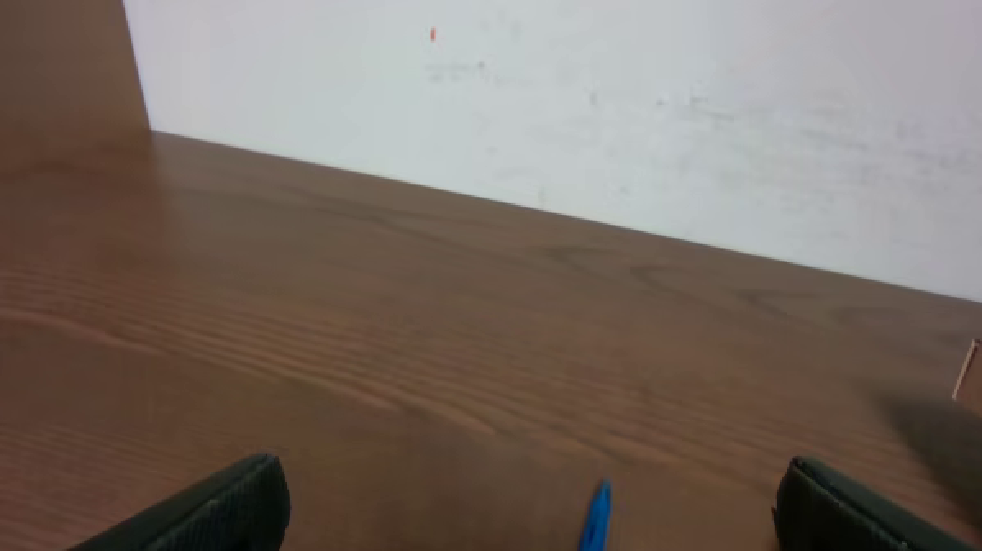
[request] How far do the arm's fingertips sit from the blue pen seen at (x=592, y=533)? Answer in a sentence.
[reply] The blue pen seen at (x=592, y=533) sits 200 millimeters from the gripper's fingertips.
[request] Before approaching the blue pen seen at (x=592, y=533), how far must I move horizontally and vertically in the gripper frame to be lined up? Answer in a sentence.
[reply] The sideways and vertical offset from the gripper's axis to the blue pen seen at (x=592, y=533) is 34 millimeters to the right and 157 millimeters down.
